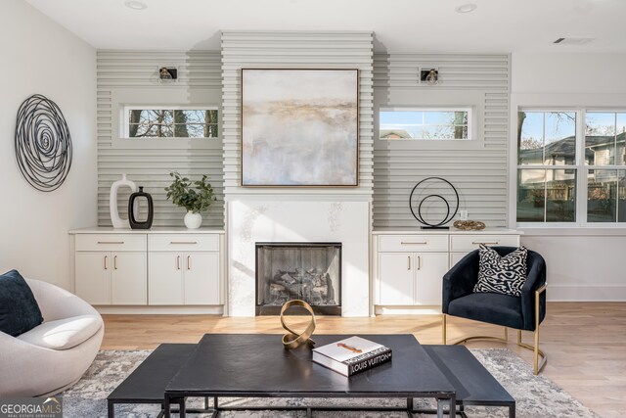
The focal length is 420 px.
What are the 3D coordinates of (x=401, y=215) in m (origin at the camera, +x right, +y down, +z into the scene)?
(1.02, 0.08, 4.86)

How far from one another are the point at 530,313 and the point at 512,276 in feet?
1.58

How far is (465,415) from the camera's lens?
2.24 meters

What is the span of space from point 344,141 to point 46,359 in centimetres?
305

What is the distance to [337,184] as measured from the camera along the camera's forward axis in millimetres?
4285

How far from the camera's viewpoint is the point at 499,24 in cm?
401

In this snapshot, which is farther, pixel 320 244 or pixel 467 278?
pixel 320 244

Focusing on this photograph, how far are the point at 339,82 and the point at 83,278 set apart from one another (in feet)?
10.7

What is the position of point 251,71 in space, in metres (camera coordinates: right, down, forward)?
(-0.61, -1.38, 4.24)

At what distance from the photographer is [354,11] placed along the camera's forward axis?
3.76 meters

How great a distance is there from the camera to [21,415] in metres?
2.12

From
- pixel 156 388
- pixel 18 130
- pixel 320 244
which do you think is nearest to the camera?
pixel 156 388

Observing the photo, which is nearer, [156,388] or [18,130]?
[156,388]

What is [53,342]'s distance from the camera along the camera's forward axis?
2.49m

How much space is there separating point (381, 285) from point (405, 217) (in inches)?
36.6

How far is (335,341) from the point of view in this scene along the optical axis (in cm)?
233

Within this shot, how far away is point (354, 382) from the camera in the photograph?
6.00 ft

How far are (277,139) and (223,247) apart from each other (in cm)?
122

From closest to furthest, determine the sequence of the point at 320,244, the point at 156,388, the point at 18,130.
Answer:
the point at 156,388, the point at 18,130, the point at 320,244

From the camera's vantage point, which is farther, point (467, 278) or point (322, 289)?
point (322, 289)

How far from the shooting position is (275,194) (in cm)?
431

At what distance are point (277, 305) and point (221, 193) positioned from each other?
144cm

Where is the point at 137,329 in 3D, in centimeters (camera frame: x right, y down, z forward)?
(-162, 111, 389)
